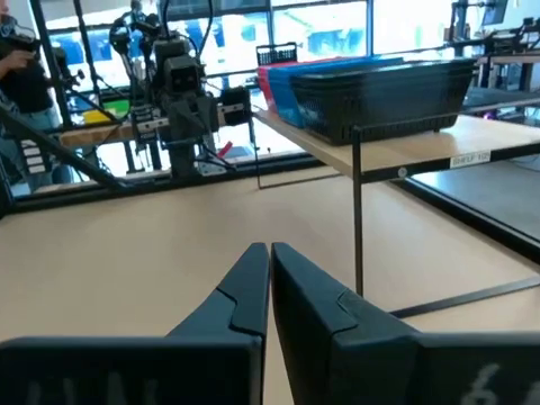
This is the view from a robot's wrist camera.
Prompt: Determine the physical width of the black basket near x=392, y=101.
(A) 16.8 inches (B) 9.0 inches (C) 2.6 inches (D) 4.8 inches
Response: C

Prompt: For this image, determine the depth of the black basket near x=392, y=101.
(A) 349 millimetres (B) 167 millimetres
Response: A

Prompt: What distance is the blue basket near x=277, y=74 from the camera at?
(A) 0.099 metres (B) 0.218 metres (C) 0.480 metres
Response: C

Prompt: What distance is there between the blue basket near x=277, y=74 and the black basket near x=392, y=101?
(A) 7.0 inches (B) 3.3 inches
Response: A

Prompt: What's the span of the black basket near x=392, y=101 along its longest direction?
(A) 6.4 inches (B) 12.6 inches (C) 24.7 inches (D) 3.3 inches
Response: A

